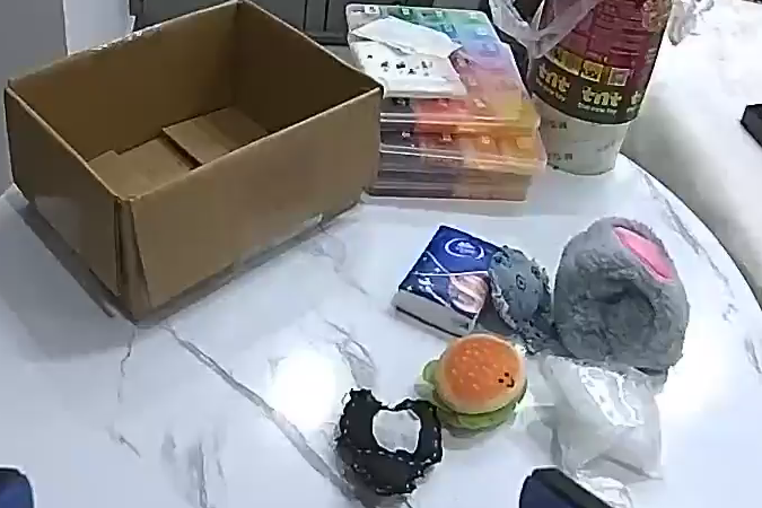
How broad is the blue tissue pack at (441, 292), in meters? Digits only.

0.052

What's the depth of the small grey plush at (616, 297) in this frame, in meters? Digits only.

0.481

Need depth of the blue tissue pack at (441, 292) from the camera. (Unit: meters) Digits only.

0.518

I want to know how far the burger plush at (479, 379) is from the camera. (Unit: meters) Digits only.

0.456

